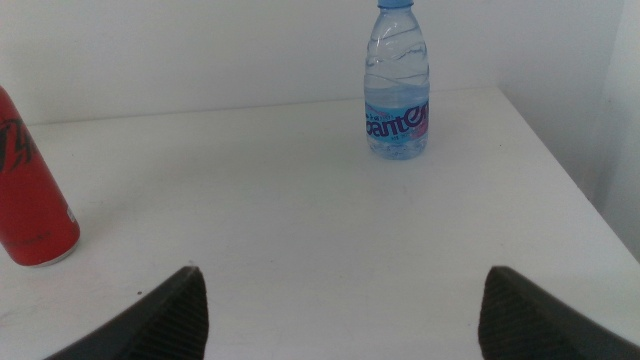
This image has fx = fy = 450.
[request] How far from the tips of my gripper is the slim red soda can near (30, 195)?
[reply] Roughly 32.7 cm
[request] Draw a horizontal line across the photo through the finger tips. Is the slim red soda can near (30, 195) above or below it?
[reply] Above
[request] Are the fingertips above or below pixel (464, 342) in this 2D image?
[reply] Above
